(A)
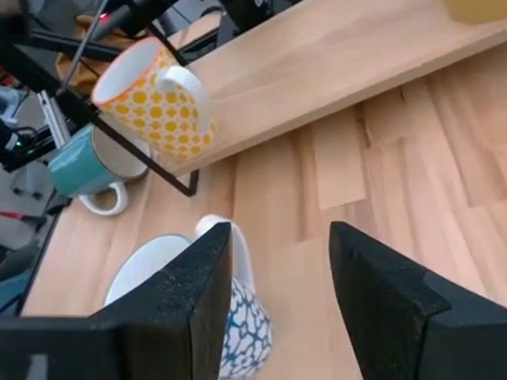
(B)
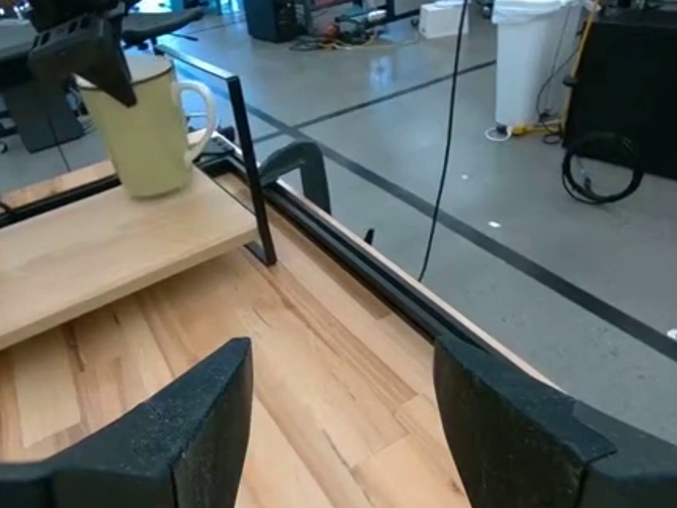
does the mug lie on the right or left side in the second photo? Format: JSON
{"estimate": "left"}

